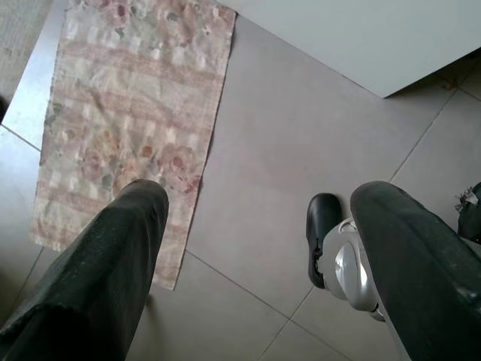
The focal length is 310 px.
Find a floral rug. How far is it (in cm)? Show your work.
Location: (128, 113)
Opposite edges: (46, 113), (208, 148)
Span in the image = sqrt((208 - 46)**2 + (148 - 113)**2) = 166 px
Real span ~ 38.0 cm
Distance = focal length * real span / span in the image = 310 * 38.0 / 166 = 71.0 cm
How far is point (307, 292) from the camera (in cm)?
65.6
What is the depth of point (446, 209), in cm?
60.1
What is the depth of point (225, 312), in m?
0.685
